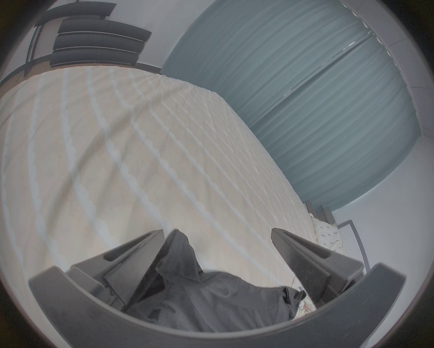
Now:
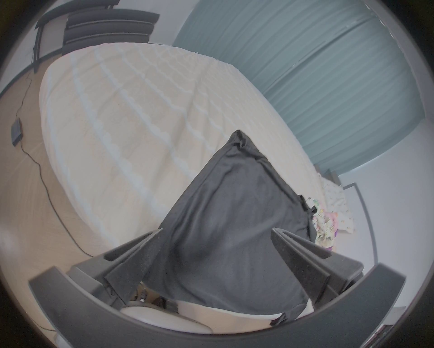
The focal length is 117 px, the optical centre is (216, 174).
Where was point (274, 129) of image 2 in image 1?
[259, 181]
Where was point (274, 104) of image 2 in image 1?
[263, 137]
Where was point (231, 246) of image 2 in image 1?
out of view
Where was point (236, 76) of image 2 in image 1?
[216, 105]
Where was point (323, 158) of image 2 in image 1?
[315, 194]
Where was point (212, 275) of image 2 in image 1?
out of view
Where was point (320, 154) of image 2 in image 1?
[313, 190]
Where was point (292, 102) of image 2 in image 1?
[283, 135]
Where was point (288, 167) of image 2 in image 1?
[273, 247]
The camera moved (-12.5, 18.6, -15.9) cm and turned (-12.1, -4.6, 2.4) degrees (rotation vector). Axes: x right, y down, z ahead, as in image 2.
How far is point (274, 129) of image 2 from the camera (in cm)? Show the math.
In image 1: (259, 181)
Lens distortion: too large to triangulate
Estimated depth ≈ 63.6 cm
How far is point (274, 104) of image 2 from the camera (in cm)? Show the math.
In image 1: (263, 137)
Lens distortion: too large to triangulate
Estimated depth ≈ 128.4 cm
